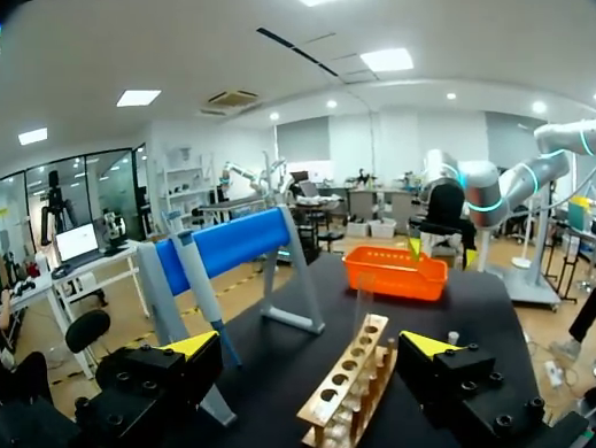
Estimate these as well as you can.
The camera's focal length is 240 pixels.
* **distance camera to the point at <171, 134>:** 4.24 metres.
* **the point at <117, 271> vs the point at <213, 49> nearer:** The point at <213, 49>.
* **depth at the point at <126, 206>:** 4.73 metres.
